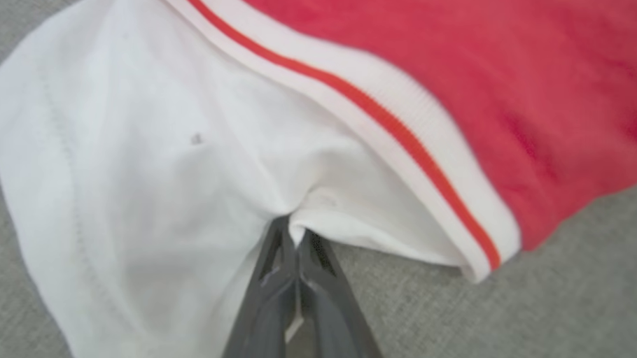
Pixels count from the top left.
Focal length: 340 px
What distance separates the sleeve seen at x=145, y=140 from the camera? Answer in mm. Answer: Close to 98 millimetres.
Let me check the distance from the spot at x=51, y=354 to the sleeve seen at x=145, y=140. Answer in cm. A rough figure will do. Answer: Straight line: 7 centimetres.
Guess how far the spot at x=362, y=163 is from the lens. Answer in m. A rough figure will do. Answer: Approximately 0.10 metres.
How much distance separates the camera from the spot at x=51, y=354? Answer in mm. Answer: Its depth is about 99 millimetres.
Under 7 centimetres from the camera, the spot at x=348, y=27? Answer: no
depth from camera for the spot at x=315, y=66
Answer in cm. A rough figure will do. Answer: Depth: 10 centimetres.
